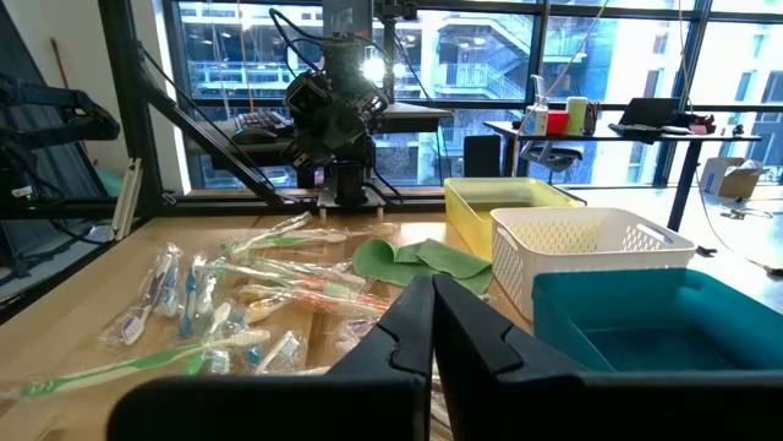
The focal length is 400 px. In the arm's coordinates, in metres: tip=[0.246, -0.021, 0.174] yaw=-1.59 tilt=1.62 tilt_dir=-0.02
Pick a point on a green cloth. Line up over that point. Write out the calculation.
Green cloth: at (389, 263)
Where the gripper would land: below the picture
Offset right in the picture ≈ -0.023 m
Offset up in the picture ≈ 0.401 m
Picture right, in the arm's axes = (cos(yaw), sin(yaw)) = (cos(-1.59), sin(-1.59)) = (-0.019, -1.000)
Picture up, in the arm's axes = (-sin(yaw), cos(yaw)) = (1.000, -0.019)
Move = offset right × picture right + offset up × picture up = -0.023 × (-0.019, -1.000) + 0.401 × (1.000, -0.019) = (0.401, 0.015) m
Target = tip + move = (0.246, -0.021) + (0.401, 0.015) = (0.647, -0.006) m
Distance to move = √(0.401² + 0.015²) = 0.401 m
Lined up before moving (within 0.02 m)? 0.401 ≥ 0.02, so no
